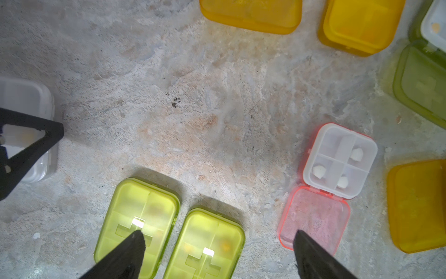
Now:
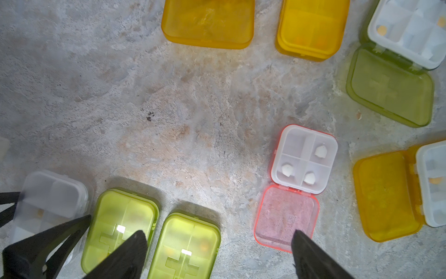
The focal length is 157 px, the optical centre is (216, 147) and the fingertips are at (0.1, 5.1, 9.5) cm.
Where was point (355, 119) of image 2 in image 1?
[394, 123]
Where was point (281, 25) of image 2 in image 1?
[330, 11]
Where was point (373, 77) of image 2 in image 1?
[420, 78]
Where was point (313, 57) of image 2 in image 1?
[360, 51]
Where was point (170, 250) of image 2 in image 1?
[191, 247]
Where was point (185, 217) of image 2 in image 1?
[208, 213]
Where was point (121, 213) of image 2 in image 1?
[141, 205]
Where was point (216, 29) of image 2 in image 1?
[256, 10]
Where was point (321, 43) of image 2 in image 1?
[372, 35]
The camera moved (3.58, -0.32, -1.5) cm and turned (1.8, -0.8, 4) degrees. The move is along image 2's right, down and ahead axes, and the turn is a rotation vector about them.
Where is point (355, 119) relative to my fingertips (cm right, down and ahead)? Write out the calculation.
In image 1: (394, 123)
Lens distortion: small
With the camera's turn undone = (394, 123) rotated by (-1.8, 0.8, -4) degrees = (396, 115)
Disparity in x = 396 - 355 = 41 px
Pixels from centre = 396 - 216 = 180 px
Depth = (focal length * move right - pixels from centre * move ahead) / disparity = (157 * 3.58 - 180 * (-1.5)) / 41 = (562.06 - (-270)) / 41 = 832.06 / 41 = 20.3 cm
Right of the camera ≈ 18.1 cm
Down from the camera ≈ -3.4 cm
Offset = (right, down, depth) - fingertips = (18.1, -3.4, 20.3) - (0.1, 5.1, 9.5) = (18.0, -8.5, 10.8) cm
Is that point where the fingertips would close? no
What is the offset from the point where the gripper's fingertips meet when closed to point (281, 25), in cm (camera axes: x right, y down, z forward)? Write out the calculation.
In image 1: (330, 11)
Lens distortion: small
With the camera's turn undone = (330, 11) rotated by (-1.8, 0.8, -4) degrees = (321, 11)
Disparity in x = 321 - 281 = 40 px
Pixels from centre = 321 - 216 = 105 px
Depth = (focal length * move right - pixels from centre * move ahead) / disparity = (157 * 3.58 - 105 * (-1.5)) / 40 = (562.06 - (-157.5)) / 40 = 719.56 / 40 = 18.0 cm
Right of the camera ≈ 7.6 cm
Down from the camera ≈ -13.1 cm
Offset = (right, down, depth) - fingertips = (7.6, -13.1, 18.0) - (0.1, 5.1, 9.5) = (7.5, -18.2, 8.5) cm
Is that point where the fingertips would close? no
